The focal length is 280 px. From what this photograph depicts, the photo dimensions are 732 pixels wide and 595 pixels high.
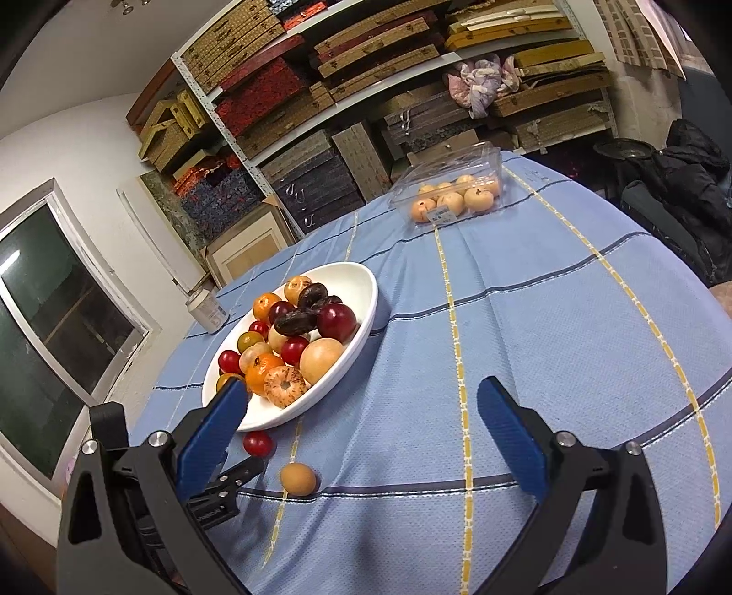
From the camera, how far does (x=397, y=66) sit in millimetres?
901

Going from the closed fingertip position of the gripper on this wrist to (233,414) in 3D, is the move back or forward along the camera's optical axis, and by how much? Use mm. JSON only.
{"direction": "back", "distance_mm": 36}

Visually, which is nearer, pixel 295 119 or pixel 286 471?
pixel 286 471

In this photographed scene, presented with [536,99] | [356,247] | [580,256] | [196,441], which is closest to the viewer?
[196,441]

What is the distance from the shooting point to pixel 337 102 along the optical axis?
1042mm

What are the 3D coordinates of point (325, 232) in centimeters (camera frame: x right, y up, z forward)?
(-8.1, 15.6, 62.3)

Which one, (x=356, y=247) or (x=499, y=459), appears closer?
(x=499, y=459)

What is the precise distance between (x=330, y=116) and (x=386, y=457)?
1.335 meters

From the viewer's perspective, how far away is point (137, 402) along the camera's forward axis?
1.011 m

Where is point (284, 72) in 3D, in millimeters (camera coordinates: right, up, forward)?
(-332, 990, 879)

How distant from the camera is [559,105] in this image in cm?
78.7

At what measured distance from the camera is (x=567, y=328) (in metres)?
0.169

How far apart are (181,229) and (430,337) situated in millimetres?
1801

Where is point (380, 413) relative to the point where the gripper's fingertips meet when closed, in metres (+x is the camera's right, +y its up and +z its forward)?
(0.014, -0.052, 0.082)

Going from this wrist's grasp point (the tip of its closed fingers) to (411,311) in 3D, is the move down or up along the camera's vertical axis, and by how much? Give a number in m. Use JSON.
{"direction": "up", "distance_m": 0.026}

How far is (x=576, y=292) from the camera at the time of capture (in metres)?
0.183

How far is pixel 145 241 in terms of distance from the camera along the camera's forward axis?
1255 millimetres

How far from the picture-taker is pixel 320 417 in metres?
0.238

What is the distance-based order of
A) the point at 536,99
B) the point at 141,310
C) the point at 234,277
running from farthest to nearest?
the point at 234,277 > the point at 141,310 > the point at 536,99

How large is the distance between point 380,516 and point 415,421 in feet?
0.247

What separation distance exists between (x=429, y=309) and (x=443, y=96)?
119.6 centimetres

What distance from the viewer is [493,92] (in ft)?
2.730

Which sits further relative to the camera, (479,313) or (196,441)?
(479,313)

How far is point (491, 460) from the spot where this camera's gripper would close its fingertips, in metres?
0.099

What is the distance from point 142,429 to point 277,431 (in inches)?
15.72

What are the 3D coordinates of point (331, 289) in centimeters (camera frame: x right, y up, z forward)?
(-4.2, 1.7, 38.3)

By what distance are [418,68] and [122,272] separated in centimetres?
178.3
